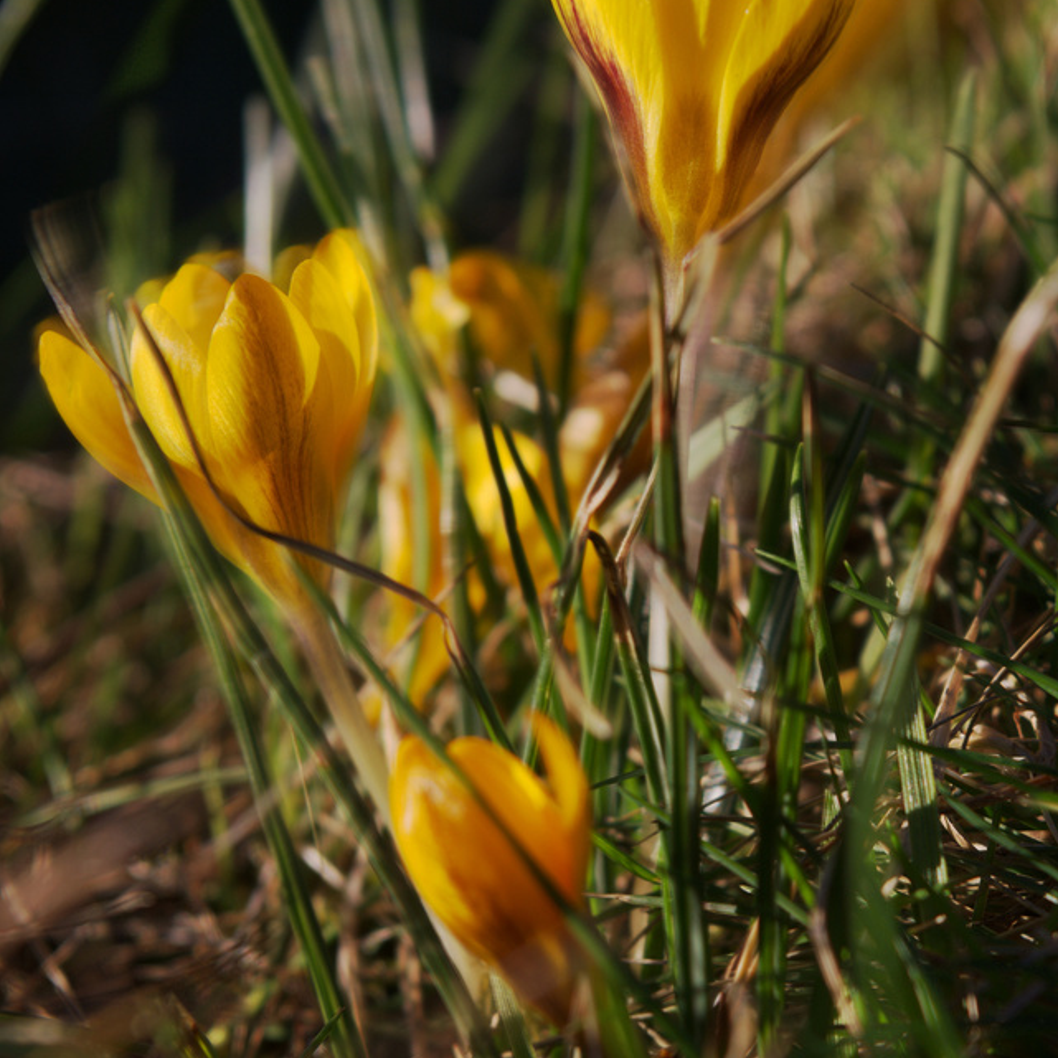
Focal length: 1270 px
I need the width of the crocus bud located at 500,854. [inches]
~0.6in
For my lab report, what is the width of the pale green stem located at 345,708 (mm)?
~3mm
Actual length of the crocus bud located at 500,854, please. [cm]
~2.3cm
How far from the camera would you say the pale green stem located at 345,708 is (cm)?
~11.2cm
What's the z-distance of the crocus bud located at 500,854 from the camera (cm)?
~9.8cm
